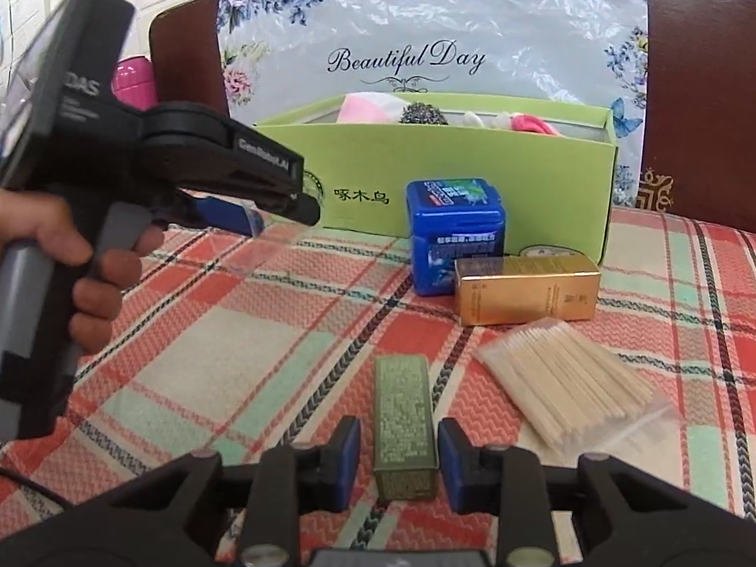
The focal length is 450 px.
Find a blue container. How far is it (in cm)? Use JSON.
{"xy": [452, 232], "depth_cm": 25.0}
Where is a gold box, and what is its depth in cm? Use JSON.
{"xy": [527, 287], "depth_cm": 23.6}
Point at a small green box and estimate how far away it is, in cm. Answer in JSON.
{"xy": [403, 409], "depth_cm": 14.5}
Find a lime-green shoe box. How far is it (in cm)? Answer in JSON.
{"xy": [456, 165], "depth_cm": 28.6}
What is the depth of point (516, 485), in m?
0.080
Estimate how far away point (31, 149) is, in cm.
10.6
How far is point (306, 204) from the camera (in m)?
0.242
